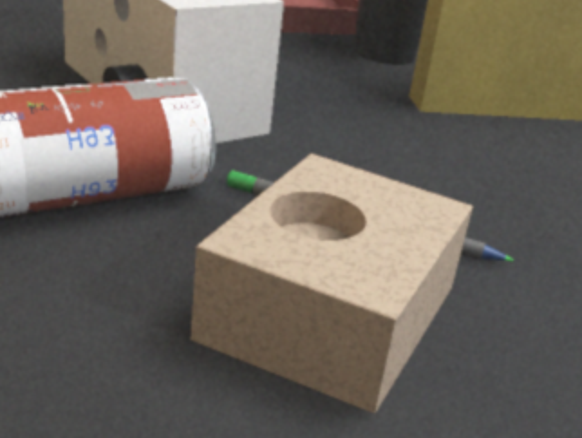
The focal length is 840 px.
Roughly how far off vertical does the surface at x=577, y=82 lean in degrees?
0

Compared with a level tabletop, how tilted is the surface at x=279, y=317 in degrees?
90

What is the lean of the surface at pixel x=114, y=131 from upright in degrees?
36

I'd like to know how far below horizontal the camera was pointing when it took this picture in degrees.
30

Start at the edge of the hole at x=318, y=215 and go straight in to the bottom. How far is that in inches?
0.6

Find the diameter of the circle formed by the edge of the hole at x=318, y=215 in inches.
1.5

